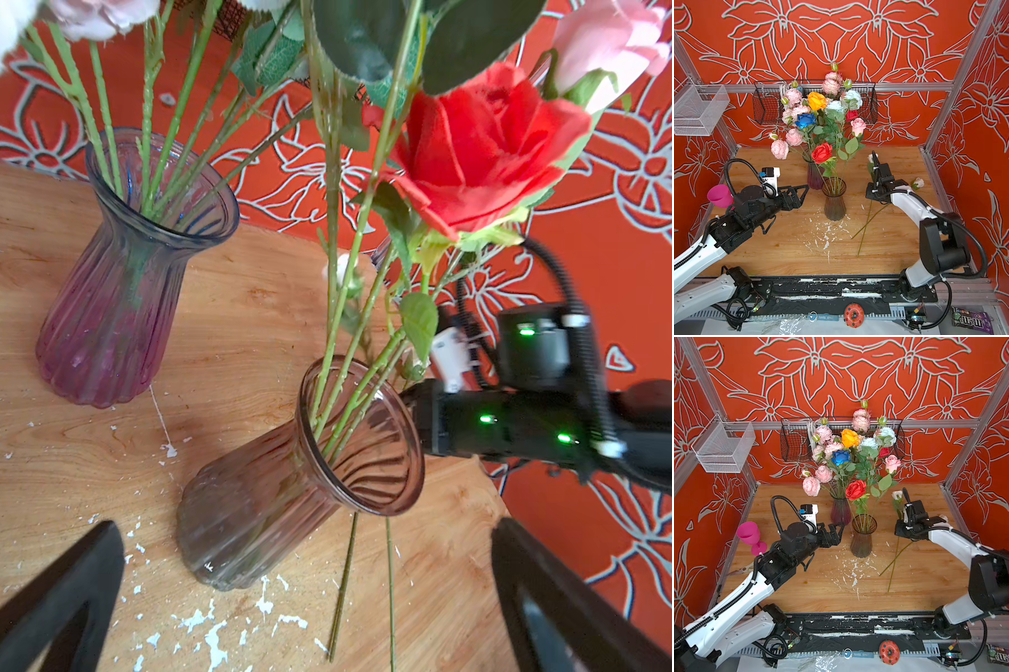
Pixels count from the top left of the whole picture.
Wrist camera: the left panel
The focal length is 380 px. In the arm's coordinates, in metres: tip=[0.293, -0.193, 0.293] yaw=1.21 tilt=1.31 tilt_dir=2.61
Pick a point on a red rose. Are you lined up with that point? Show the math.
Red rose: at (479, 146)
Going straight down, the gripper lands at: (75, 668)
Gap right in the image ≈ 0.016 m
Gap up in the image ≈ 0.091 m
Image right, in the arm's axes = (cos(yaw), sin(yaw)) = (cos(1.21), sin(1.21)) = (0.353, 0.936)
Image up, in the arm's axes = (-sin(yaw), cos(yaw)) = (-0.936, 0.353)
Move = gap right · image right + gap up · image up = 0.016 · (0.353, 0.936) + 0.091 · (-0.936, 0.353) = (-0.080, 0.047) m
New position = tip + move = (0.293, -0.193) + (-0.080, 0.047) = (0.213, -0.146) m
Distance to move = √((-0.080)² + 0.047²) = 0.093 m
Lined up (within 0.02 m)? 0.093 ≥ 0.02, so no
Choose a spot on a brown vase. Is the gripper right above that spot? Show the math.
Brown vase: at (282, 494)
Going straight down, the gripper lands at: (75, 668)
Gap right in the image ≈ 0.071 m
Gap up in the image ≈ 0.074 m
Image right, in the arm's axes = (cos(yaw), sin(yaw)) = (cos(1.21), sin(1.21)) = (0.353, 0.936)
Image up, in the arm's axes = (-sin(yaw), cos(yaw)) = (-0.936, 0.353)
Move = gap right · image right + gap up · image up = 0.071 · (0.353, 0.936) + 0.074 · (-0.936, 0.353) = (-0.044, 0.093) m
New position = tip + move = (0.293, -0.193) + (-0.044, 0.093) = (0.249, -0.100) m
Distance to move = √((-0.044)² + 0.093²) = 0.103 m
Lined up (within 0.02 m)? 0.103 ≥ 0.02, so no
